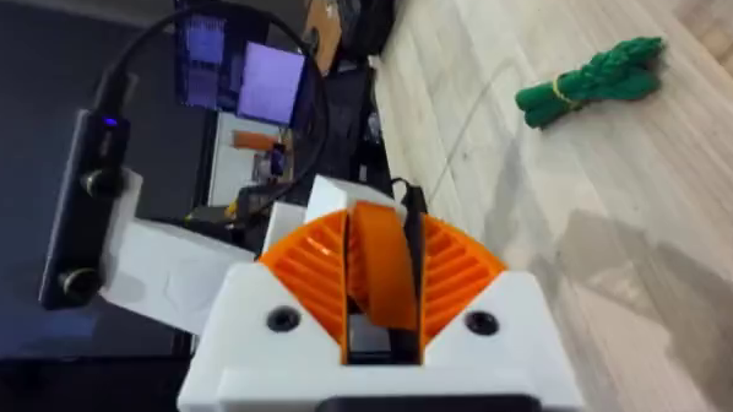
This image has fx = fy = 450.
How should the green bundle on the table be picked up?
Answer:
Grip it gently around the middle, near the band, so it stays together.
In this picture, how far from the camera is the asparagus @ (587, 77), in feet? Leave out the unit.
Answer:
0.8
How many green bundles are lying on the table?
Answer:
There is one green bundle on the table.
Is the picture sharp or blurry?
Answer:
Somewhat blurry
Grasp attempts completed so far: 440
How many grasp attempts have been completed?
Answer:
440 grasp attempts
